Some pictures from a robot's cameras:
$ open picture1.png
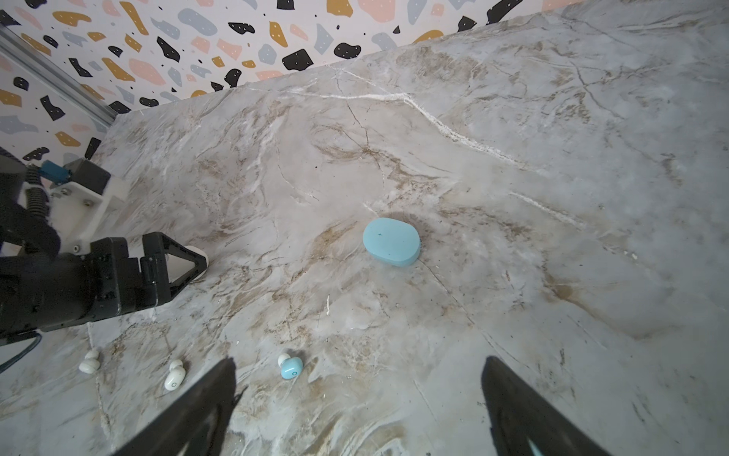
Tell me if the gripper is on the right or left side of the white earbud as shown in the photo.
Right
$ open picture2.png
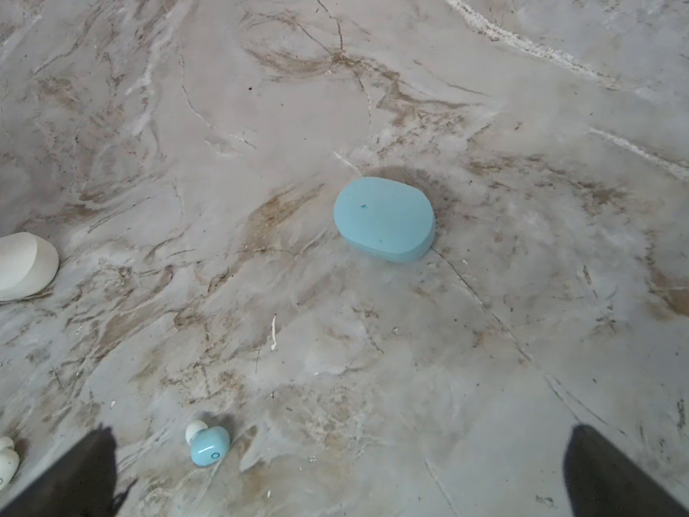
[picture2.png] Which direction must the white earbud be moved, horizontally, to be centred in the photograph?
Right
